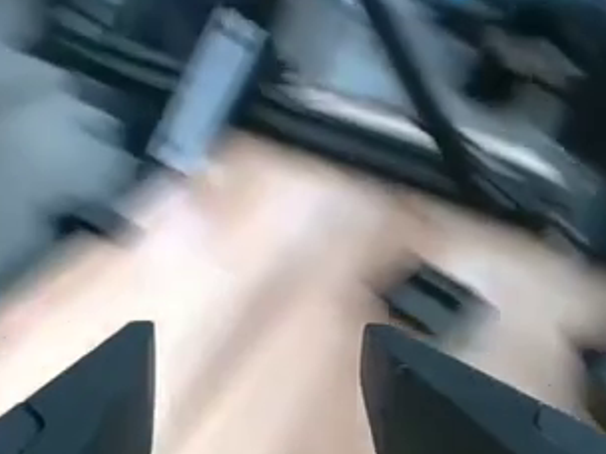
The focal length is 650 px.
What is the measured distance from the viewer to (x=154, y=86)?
0.652 meters

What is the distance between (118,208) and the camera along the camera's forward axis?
1.614 feet

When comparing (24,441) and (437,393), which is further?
(437,393)

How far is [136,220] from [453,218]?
27.4 centimetres

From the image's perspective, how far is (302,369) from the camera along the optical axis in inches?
15.42

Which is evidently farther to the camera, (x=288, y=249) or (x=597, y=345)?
(x=288, y=249)

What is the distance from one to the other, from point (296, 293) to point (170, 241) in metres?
0.101

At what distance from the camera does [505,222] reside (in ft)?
1.949

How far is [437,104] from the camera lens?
56.7 cm

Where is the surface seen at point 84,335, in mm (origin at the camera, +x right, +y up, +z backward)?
(-132, -66, -374)

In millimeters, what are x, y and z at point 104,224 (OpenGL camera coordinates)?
(-146, 2, -459)

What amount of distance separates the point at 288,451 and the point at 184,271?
0.156 meters

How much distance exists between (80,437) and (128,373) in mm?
18

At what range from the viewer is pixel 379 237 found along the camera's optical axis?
1.748ft

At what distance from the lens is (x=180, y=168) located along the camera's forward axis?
563 millimetres

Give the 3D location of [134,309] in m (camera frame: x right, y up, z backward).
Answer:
(-0.108, -0.053, -0.401)

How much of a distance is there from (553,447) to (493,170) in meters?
0.546

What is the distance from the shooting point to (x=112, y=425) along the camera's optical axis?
0.237 ft

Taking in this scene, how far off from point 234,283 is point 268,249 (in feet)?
0.173

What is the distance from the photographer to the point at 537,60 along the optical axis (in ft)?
1.107

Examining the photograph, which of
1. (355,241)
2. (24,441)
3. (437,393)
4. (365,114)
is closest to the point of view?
(24,441)

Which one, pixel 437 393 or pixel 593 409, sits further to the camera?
pixel 593 409

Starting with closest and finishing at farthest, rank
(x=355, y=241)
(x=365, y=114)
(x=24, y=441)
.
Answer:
(x=24, y=441)
(x=355, y=241)
(x=365, y=114)
